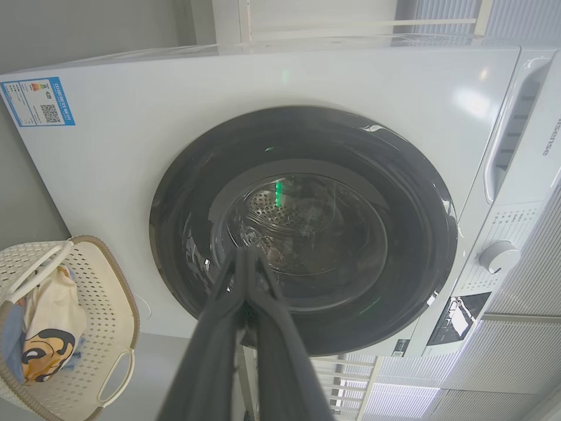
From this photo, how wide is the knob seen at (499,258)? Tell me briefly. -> The real width of the knob seen at (499,258) is roughly 5.0 cm.
